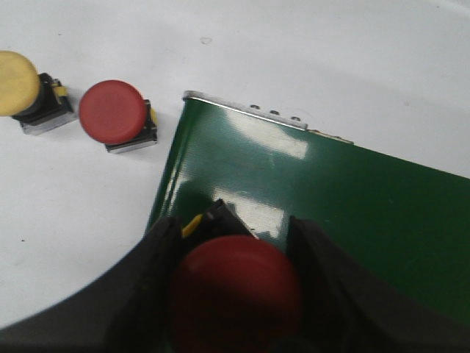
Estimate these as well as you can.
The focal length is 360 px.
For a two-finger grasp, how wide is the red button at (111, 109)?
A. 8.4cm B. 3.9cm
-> B. 3.9cm
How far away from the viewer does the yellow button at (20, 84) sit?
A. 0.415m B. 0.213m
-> B. 0.213m
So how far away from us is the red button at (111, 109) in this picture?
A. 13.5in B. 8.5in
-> B. 8.5in
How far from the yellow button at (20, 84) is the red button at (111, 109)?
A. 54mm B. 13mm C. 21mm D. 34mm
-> A. 54mm
